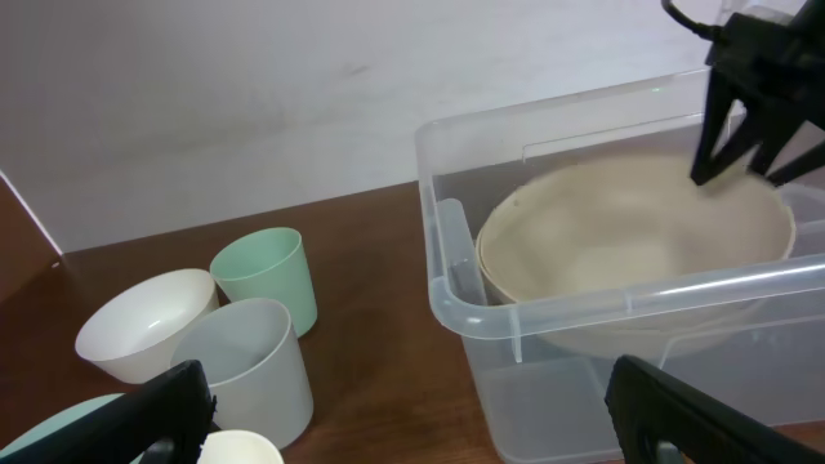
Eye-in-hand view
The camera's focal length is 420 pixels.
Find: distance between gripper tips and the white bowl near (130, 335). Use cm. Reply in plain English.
Measured at the fingertips, my distance to the white bowl near (130, 335) is 41.1 centimeters.

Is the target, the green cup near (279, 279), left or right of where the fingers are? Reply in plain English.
Aligning the TCP with the green cup near (279, 279) requires a shift to the left.

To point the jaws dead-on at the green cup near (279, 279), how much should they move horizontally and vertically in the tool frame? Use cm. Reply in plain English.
To line the gripper up with the green cup near (279, 279) in its own frame, it should move 10.6 centimeters to the left and 10.5 centimeters down.

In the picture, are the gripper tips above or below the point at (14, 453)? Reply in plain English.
In the picture, the gripper tips are above the point at (14, 453).

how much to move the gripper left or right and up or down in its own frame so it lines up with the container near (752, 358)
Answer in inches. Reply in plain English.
The in-plane displacement from the gripper axis to the container near (752, 358) amounts to 6.2 inches to the right and 2.6 inches down.

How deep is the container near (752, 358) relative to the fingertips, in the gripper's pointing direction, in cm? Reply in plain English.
The remaining forward travel before the fingers are even with the container near (752, 358) is 7.7 centimeters.

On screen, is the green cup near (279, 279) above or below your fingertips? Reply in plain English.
The green cup near (279, 279) appears above the fingertips in the 2D image.

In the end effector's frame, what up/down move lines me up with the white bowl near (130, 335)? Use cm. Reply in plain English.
The TCP, moving up or down in the gripper frame to center on the white bowl near (130, 335), needs to go 19.1 centimeters down.

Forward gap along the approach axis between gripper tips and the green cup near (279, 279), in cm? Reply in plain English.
The green cup near (279, 279) lies ahead of the gripper tips, along the gripper axis, by 20.8 centimeters.

